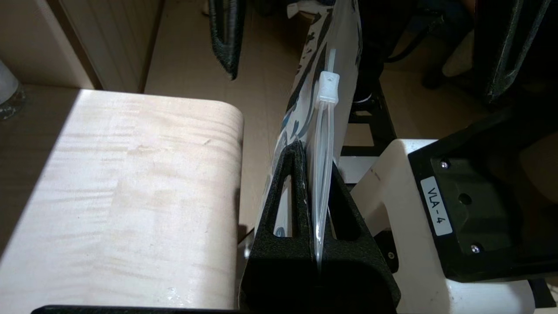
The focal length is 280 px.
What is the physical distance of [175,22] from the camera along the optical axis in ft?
5.160

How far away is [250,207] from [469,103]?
1.462m

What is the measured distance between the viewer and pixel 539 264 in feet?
0.465

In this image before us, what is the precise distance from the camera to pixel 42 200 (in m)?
0.284

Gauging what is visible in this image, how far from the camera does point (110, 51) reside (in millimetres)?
824

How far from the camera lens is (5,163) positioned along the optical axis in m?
0.297

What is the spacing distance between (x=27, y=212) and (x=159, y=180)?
0.126m

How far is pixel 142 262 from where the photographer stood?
27.0 centimetres

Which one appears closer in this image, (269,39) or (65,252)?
(65,252)

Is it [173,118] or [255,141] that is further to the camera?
[255,141]

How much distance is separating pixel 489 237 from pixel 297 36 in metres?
1.732

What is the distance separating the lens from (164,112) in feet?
1.191

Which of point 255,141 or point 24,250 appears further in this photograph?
point 255,141

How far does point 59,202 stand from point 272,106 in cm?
118.3

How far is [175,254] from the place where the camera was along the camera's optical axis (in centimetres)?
27.9

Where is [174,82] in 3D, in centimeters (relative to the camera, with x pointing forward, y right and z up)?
(136.7, -51.6, 38.1)

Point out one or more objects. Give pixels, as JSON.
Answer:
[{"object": "white slider", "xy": [329, 81]}]

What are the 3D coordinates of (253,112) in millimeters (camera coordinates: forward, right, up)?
(1367, -127, 231)
